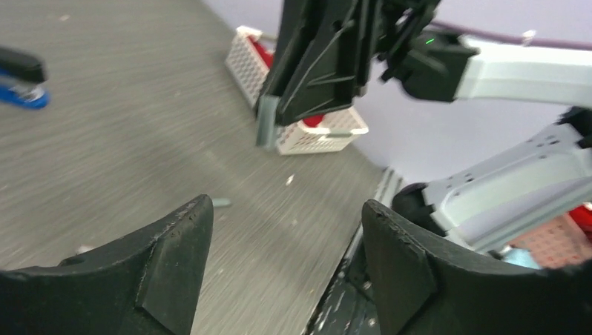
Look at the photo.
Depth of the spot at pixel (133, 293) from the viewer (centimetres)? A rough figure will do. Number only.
7
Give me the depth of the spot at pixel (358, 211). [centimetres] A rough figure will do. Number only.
63
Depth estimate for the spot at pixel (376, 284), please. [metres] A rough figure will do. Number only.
0.12
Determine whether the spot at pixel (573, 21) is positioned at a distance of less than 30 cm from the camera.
nope
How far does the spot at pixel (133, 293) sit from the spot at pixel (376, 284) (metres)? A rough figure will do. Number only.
0.09
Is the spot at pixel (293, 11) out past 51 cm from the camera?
nope
